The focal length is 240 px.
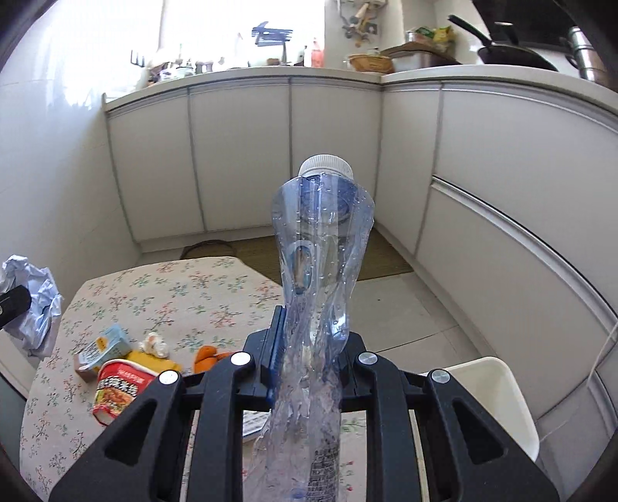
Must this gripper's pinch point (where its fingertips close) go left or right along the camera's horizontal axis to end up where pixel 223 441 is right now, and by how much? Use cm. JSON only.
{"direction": "left", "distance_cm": 2.0}

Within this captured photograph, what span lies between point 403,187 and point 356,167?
24.8cm

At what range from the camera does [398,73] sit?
0.649 m

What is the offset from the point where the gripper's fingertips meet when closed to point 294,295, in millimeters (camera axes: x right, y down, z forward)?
(-5, -21, -38)

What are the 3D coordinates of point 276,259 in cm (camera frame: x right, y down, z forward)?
(-11.5, 1.5, 98.8)

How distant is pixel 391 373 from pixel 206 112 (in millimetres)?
988

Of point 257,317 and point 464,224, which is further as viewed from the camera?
point 464,224

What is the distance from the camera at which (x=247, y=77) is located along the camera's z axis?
27.68 inches

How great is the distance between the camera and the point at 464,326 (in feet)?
2.034

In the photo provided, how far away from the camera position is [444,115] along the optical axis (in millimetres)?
532

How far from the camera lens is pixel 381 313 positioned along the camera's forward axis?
0.733 metres

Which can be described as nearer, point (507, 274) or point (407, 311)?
point (507, 274)

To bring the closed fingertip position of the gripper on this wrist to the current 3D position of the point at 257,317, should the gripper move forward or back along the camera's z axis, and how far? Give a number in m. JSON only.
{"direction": "forward", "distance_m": 0.255}

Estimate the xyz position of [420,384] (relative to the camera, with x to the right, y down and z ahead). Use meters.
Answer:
(0.041, 0.046, 0.068)

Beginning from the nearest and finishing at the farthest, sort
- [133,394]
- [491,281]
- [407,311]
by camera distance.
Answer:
[133,394], [491,281], [407,311]

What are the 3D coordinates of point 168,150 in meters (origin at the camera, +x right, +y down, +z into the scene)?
(-0.552, -0.425, 0.785)

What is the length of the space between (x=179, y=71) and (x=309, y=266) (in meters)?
1.464

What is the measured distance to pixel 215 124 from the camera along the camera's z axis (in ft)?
2.555

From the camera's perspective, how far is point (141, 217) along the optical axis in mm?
906

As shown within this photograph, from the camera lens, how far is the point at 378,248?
3.469 ft

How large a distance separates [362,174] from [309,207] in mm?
1016

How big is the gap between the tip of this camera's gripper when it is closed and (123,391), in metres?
0.261

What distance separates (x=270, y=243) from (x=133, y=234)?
2.270 ft

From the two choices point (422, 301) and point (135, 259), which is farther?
point (135, 259)

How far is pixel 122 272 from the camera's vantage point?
1.501 feet

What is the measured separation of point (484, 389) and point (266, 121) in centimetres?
104.6

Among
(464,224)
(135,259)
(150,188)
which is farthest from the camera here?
(135,259)
